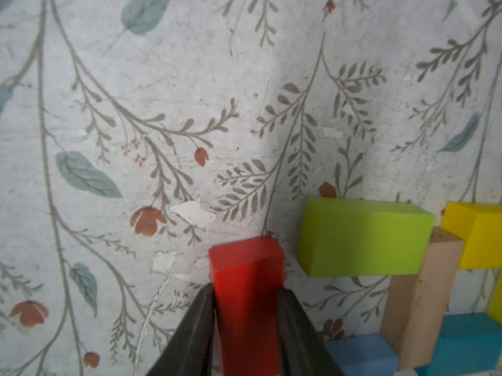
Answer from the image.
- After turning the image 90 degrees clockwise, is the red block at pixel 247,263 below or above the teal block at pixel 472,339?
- Above.
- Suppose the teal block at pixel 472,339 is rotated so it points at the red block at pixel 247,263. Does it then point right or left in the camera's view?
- Left.
